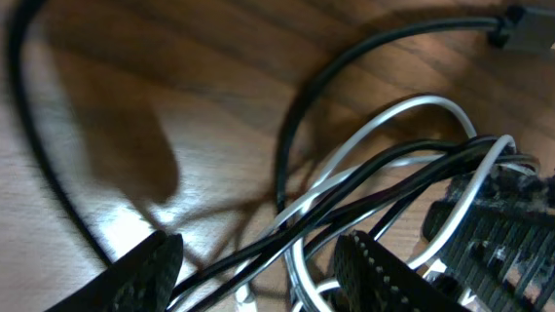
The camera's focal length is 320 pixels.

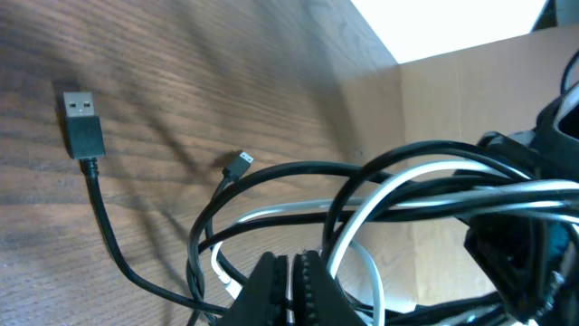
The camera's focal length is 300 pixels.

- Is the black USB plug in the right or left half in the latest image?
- Left
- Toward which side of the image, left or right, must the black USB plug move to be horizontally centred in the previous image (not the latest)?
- Left
